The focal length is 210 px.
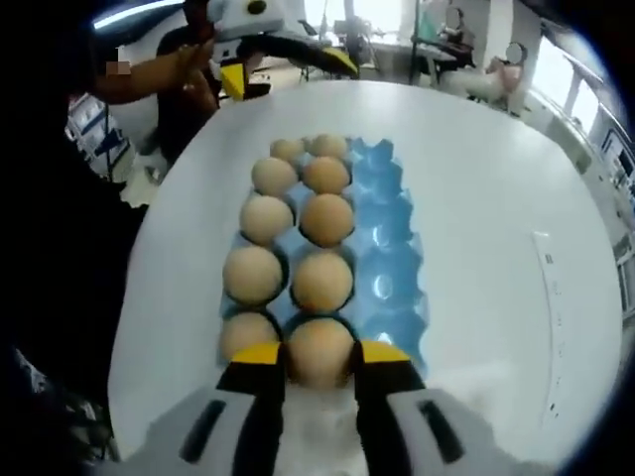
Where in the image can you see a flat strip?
(549, 297)

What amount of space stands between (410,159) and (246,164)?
0.218 m

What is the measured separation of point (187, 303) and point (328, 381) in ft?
0.500

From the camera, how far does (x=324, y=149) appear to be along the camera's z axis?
7.50 inches

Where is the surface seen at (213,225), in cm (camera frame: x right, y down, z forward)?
(-11.7, -2.1, 20.7)

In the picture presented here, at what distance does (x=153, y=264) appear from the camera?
19.4cm

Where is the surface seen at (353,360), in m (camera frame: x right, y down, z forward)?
(0.018, 0.063, 0.099)

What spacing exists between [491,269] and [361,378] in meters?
0.183

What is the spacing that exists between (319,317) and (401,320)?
56mm

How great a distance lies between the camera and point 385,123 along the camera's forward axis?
285 mm

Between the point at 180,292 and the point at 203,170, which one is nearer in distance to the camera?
the point at 180,292

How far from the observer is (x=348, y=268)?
5.28 inches

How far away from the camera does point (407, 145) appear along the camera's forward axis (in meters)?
0.252

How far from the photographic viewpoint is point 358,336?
12.1 centimetres

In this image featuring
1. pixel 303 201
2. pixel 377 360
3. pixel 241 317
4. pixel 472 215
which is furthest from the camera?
pixel 472 215

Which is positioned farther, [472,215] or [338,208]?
[472,215]

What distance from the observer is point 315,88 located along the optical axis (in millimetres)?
393

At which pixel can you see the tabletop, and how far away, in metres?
[476, 169], 0.227 metres

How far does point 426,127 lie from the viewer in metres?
0.278
